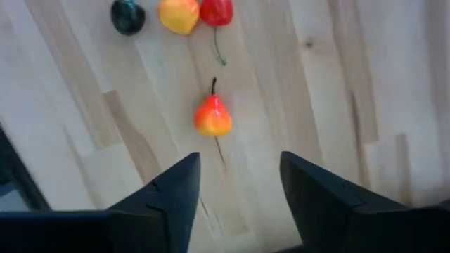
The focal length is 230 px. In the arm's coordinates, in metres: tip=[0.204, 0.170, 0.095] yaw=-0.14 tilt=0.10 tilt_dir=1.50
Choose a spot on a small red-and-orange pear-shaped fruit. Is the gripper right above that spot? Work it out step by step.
Small red-and-orange pear-shaped fruit: at (213, 117)
Going straight down, the gripper lands at: (235, 117)
Gap right in the picture ≈ -0.019 m
Gap up in the picture ≈ 0.005 m
Picture right, in the arm's axes = (cos(yaw), sin(yaw)) = (cos(-0.14), sin(-0.14)) = (0.990, -0.140)
Picture up, in the arm's axes = (-sin(yaw), cos(yaw)) = (0.140, 0.990)
Move = gap right × picture right + gap up × picture up = -0.019 × (0.990, -0.140) + 0.005 × (0.140, 0.990) = (-0.018, 0.008) m
New position = tip + move = (0.204, 0.170) + (-0.018, 0.008) = (0.186, 0.178) m
Distance to move = √((-0.018)² + 0.008²) = 0.01970 m
Lined up (within 0.02 m)? 0.01970 < 0.02, so yes
